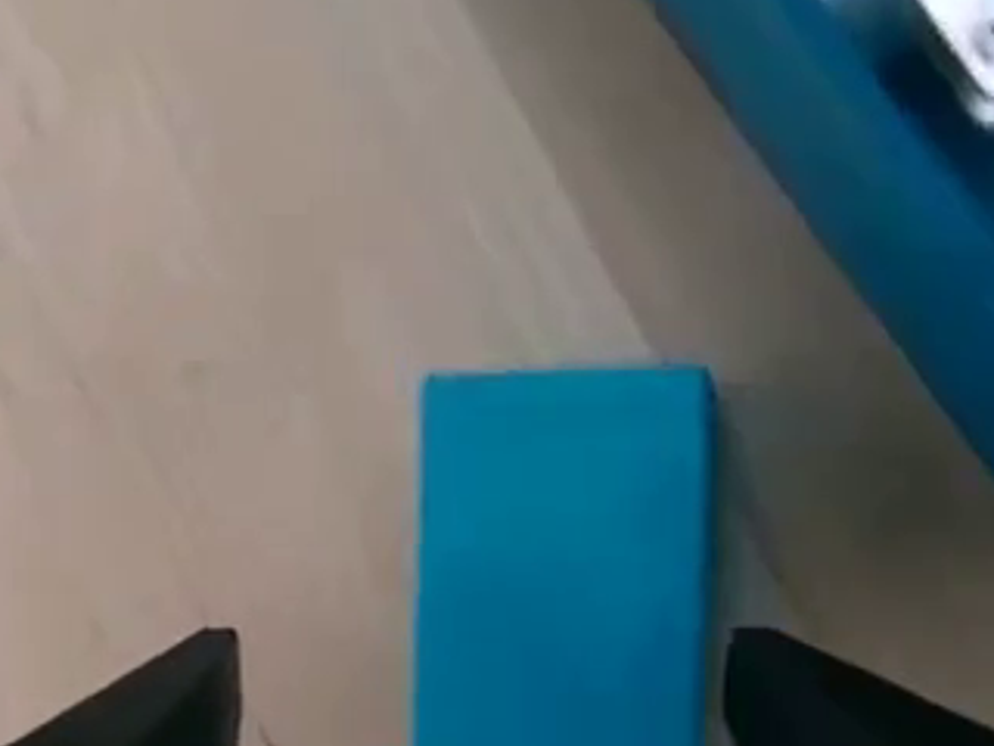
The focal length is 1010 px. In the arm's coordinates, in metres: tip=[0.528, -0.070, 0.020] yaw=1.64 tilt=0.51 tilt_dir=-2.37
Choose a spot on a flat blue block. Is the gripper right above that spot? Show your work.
Flat blue block: pixel (563, 632)
Going straight down, the gripper lands at: (515, 662)
Error right in the picture ≈ 0.005 m
Error up in the picture ≈ 0.004 m
Picture right, in the arm's axes = (cos(yaw), sin(yaw)) = (cos(1.64), sin(1.64)) = (-0.069, 0.998)
Picture up, in the arm's axes = (-sin(yaw), cos(yaw)) = (-0.998, -0.069)
Move = error right × picture right + error up × picture up = 0.005 × (-0.069, 0.998) + 0.004 × (-0.998, -0.069) = (-0.004, 0.005) m
New position = tip + move = (0.528, -0.070) + (-0.004, 0.005) = (0.524, -0.065) m
Distance to move = √((-0.004)² + 0.005²) = 0.006 m
Lined up (within 0.02 m)? 0.006 < 0.02, so yes
